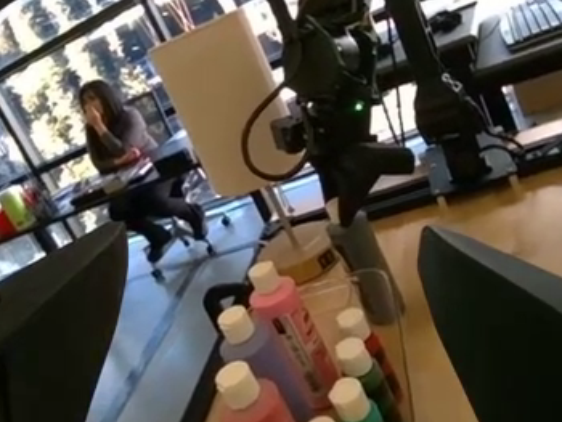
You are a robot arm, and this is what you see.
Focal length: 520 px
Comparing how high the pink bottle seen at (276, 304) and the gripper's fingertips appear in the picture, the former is lower.
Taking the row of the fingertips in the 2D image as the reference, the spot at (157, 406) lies below it.
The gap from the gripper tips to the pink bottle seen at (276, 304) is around 0.42 meters.
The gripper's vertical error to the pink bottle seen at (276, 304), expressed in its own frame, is 0.26 meters down.
